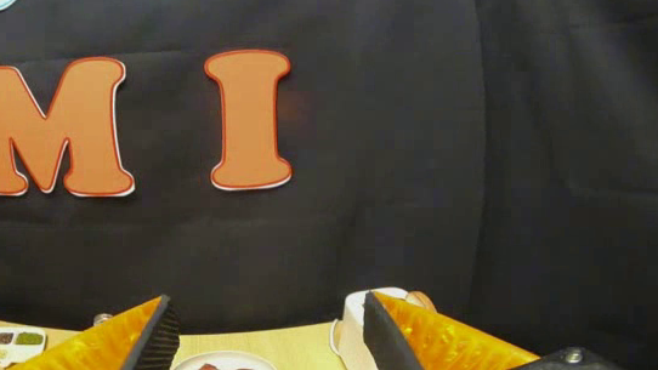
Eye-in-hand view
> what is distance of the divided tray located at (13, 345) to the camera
23 in
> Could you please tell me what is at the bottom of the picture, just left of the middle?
It is a white plate with some dark reddish pieces on it.
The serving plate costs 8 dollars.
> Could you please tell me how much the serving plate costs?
8 dollars
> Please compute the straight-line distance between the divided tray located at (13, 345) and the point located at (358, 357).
28 in
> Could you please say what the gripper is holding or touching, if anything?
Nothing, it appears empty.
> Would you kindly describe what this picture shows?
Two gripper fingers with orange pads are in front of a light wooden table holding a plate, a divided tray and a white object, with large orange letters M and I on a black backdrop behind.
